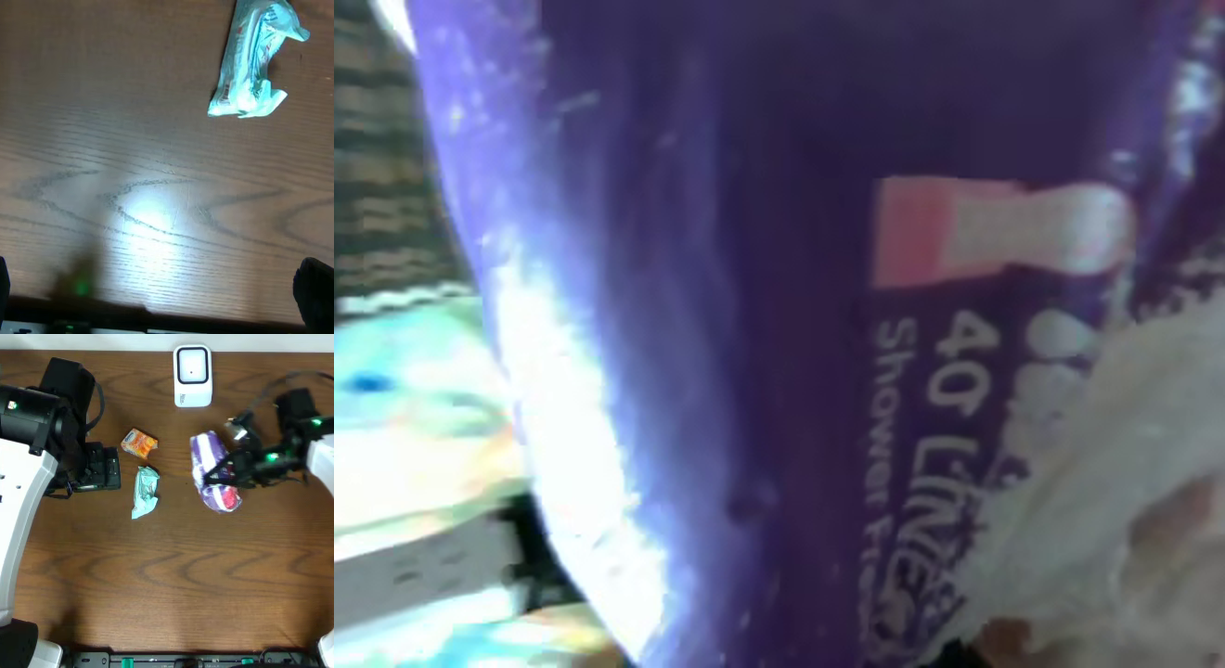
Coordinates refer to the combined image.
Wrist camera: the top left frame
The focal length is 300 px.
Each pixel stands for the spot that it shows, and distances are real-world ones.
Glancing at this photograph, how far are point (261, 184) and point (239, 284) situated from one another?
0.469 feet

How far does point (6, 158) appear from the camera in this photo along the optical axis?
1.065 feet

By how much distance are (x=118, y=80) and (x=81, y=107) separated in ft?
0.160

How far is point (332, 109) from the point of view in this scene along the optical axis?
32.9 cm

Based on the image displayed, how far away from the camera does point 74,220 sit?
1.163 feet

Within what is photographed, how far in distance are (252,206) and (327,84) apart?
0.505 feet

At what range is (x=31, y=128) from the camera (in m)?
0.315

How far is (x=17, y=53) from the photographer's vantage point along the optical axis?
29.0 cm

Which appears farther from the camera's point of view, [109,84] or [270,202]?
[270,202]

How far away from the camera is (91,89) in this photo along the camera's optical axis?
0.306 meters

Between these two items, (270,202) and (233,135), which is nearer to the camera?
(233,135)

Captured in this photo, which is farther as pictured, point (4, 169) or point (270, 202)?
point (270, 202)

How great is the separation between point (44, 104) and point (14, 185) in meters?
0.102

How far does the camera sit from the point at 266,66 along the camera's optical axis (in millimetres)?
290

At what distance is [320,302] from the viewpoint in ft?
0.278

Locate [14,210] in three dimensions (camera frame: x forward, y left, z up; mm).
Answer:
(346, 181, -51)

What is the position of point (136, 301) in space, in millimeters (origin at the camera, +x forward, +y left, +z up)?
(400, 41, -180)
